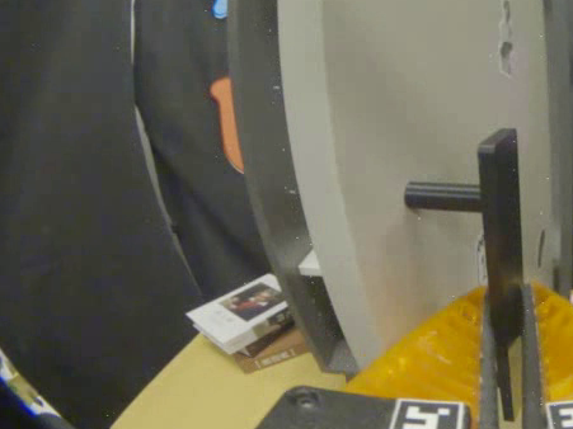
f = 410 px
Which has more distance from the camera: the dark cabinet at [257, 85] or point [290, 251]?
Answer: Point [290, 251], by depth.
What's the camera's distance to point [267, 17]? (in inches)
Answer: Looks like 19.5 in.
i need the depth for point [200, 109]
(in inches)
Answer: I'd estimate 43.1 in.
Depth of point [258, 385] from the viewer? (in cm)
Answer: I'd estimate 79.4 cm.
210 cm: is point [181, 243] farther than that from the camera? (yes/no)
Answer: No
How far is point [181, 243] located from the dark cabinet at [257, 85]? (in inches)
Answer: ~36.1 in
